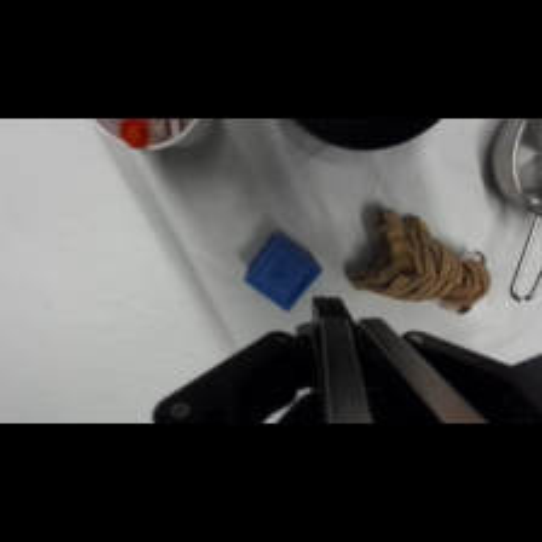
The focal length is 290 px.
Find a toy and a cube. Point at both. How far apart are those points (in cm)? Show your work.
Toy: at (417, 264), depth ≈ 25.7 cm
Cube: at (284, 269), depth ≈ 28.3 cm
Gap in the image plane ≈ 11.6 cm
Depth gap = 28.3 − 25.7 = 2.6 cm
Total distance = √(gap in the image plane² + depth gap²) = √(11.6² + 2.6²) = 11.9 cm
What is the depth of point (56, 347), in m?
0.354
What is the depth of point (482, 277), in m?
0.288
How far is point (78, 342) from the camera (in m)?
0.353
